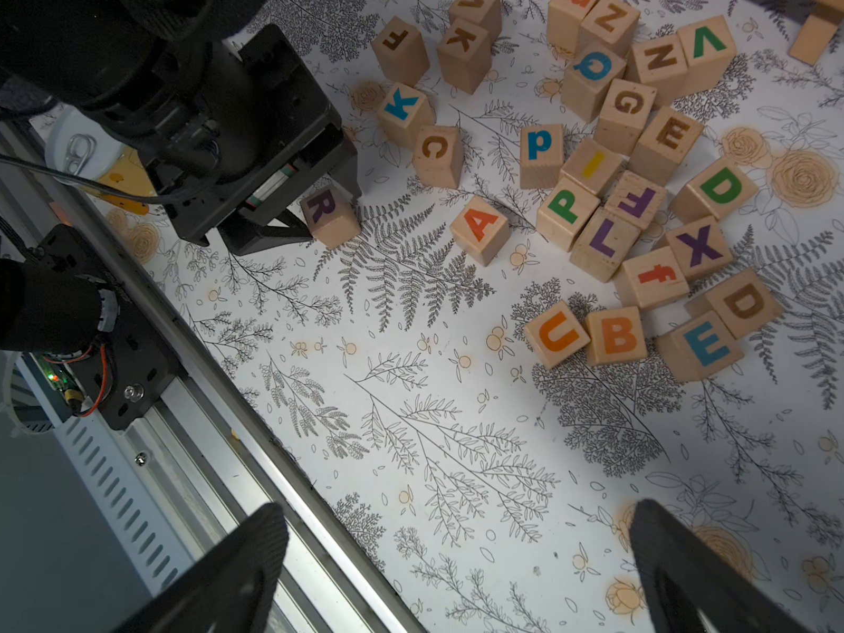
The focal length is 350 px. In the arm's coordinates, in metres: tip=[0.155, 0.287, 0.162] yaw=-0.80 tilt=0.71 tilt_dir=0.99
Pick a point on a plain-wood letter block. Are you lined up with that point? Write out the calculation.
Plain-wood letter block: pixel (556, 335)
Going straight down, the gripper lands at: (496, 451)
Offset right in the picture ≈ 0.041 m
Offset up in the picture ≈ 0.068 m
Picture right, in the arm's axes = (cos(yaw), sin(yaw)) = (cos(-0.80), sin(-0.80)) = (0.697, -0.717)
Picture up, in the arm's axes = (-sin(yaw), cos(yaw)) = (0.717, 0.697)
Move = offset right · picture right + offset up · picture up = 0.041 · (0.697, -0.717) + 0.068 · (0.717, 0.697) = (0.077, 0.018) m
Target = tip + move = (0.155, 0.287) + (0.077, 0.018) = (0.232, 0.305) m
Length of the move = √(0.077² + 0.018²) = 0.079 m
Lined up (within 0.02 m)? 0.079 ≥ 0.02, so no
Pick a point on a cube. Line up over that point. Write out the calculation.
Cube: pixel (651, 284)
Going straight down, the gripper lands at: (496, 451)
Offset right in the picture ≈ 0.097 m
Offset up in the picture ≈ 0.095 m
Picture right, in the arm's axes = (cos(yaw), sin(yaw)) = (cos(-0.80), sin(-0.80)) = (0.697, -0.717)
Picture up, in the arm's axes = (-sin(yaw), cos(yaw)) = (0.717, 0.697)
Move = offset right · picture right + offset up · picture up = 0.097 · (0.697, -0.717) + 0.095 · (0.717, 0.697) = (0.136, -0.003) m
Target = tip + move = (0.155, 0.287) + (0.136, -0.003) = (0.291, 0.284) m
Length of the move = √(0.136² + (-0.003)²) = 0.136 m
Lined up before the move (within 0.02 m)? 0.136 ≥ 0.02, so no
